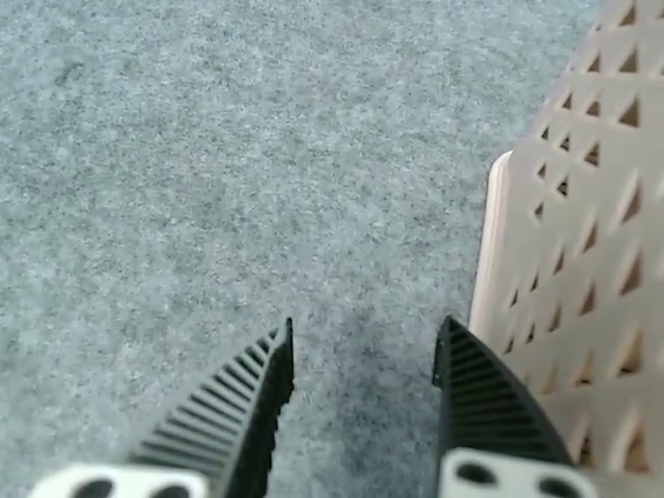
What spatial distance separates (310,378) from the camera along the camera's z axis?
169 mm

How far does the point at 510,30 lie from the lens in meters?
0.210

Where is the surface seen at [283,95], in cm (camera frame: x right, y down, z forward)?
(-1.7, -6.2, 19.5)

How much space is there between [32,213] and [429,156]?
0.506 ft

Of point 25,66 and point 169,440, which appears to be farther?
point 25,66

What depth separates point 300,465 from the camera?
0.522ft

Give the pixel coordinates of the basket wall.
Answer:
(581, 270)

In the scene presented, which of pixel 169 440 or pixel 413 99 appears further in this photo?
pixel 413 99

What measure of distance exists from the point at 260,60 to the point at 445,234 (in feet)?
0.345

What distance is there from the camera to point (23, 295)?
6.70 inches

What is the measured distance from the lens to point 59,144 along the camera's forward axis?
0.600 feet

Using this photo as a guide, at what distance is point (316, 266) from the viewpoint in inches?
7.00

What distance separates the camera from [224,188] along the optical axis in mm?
184

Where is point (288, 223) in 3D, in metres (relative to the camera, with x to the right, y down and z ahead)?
(-0.013, -0.009, 0.181)

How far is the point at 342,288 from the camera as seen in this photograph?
0.177m

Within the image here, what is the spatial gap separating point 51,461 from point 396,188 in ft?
0.513

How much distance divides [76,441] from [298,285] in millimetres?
92

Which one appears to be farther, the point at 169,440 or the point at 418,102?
the point at 418,102
